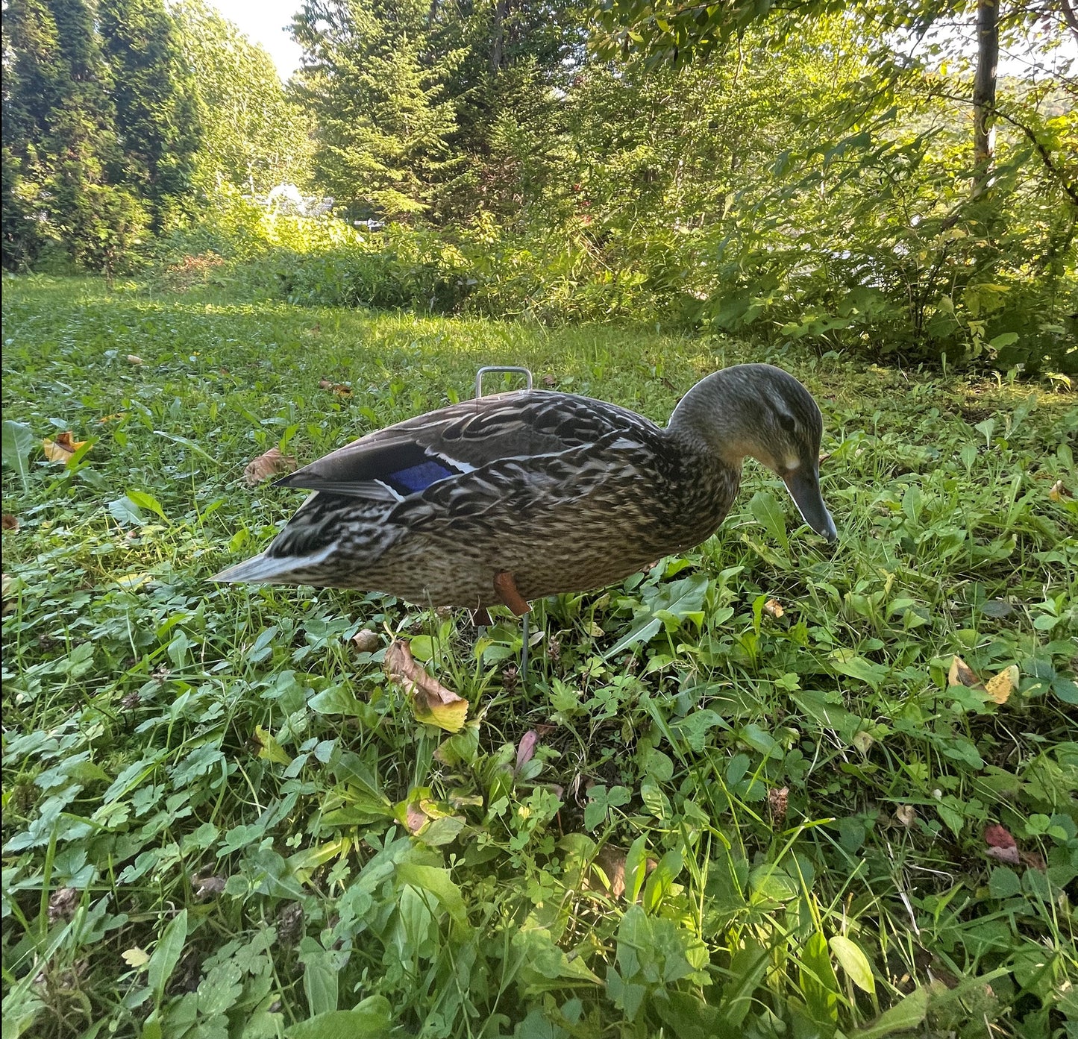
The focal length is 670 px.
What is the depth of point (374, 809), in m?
0.366
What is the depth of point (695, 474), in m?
0.453
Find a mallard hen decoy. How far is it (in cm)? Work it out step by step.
Pixel: (538, 489)
Edge pixels: (219, 576), (818, 433)
Size in pixels = sqrt((818 - 219)^2 + (576 - 433)^2) = 616 px
Actual size ≈ 40.5 cm
Distance = focal length * actual size / size in pixels = 670 * 40.5 / 616 = 44.1 cm
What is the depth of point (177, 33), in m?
0.293
